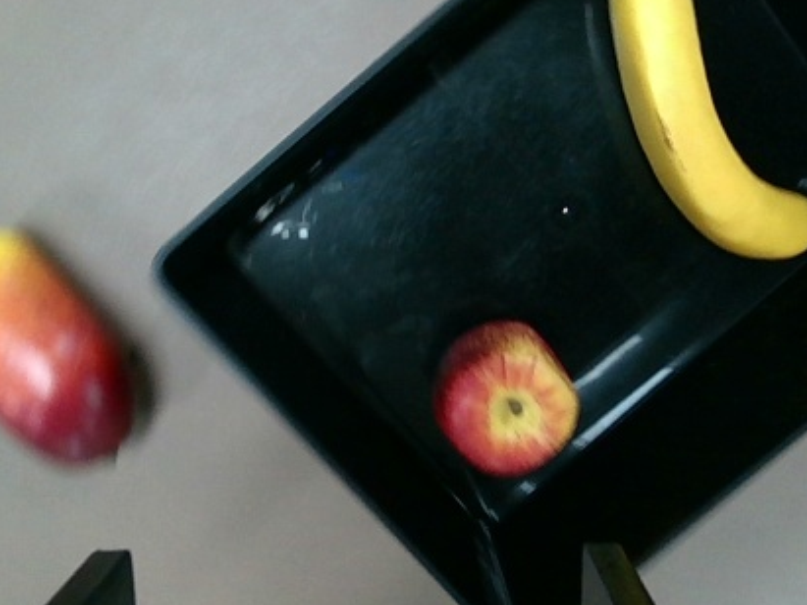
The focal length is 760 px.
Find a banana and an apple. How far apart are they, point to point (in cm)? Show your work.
Banana: at (747, 215), depth ≈ 38.4 cm
Apple: at (507, 397), depth ≈ 35.5 cm
Gap in the image plane ≈ 15.3 cm
Depth gap = 38.4 - 35.5 = 2.9 cm
Distance = √(gap in the image plane² + depth gap²) = √(15.3² + 2.9²) = 15.6 cm
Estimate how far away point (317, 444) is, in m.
0.314
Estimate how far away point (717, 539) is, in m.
0.452
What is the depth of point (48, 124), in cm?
37.5
